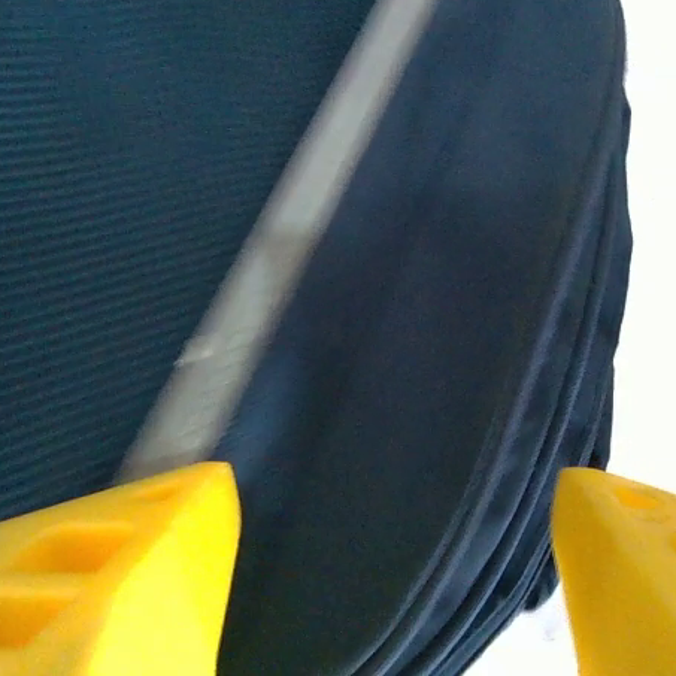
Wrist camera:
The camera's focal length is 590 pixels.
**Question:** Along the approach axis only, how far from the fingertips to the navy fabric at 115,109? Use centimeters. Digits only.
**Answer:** 5.0

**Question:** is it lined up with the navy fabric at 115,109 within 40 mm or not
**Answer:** No

